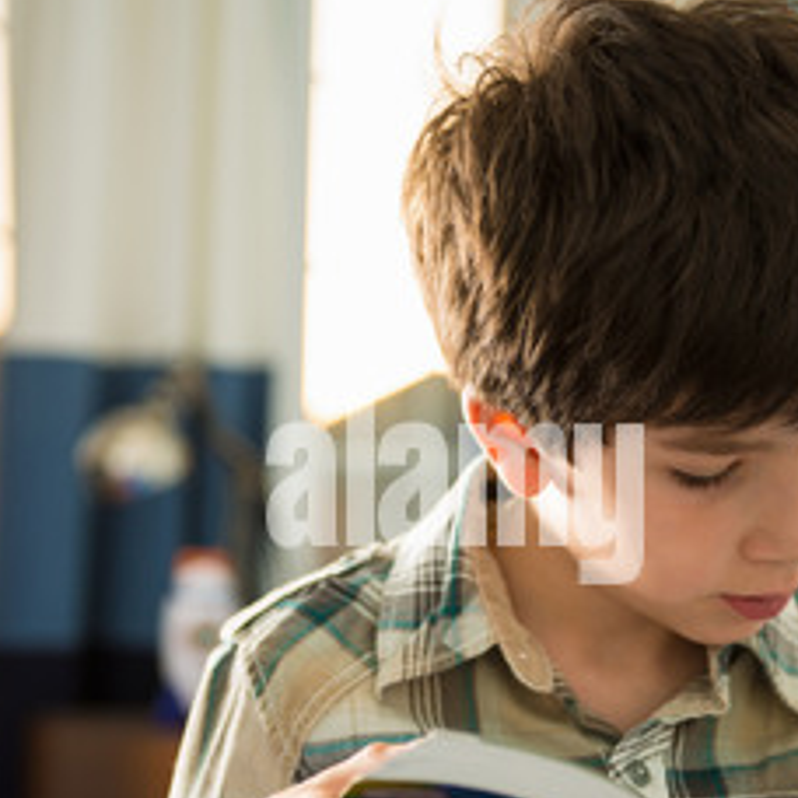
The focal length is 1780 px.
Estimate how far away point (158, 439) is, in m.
2.497
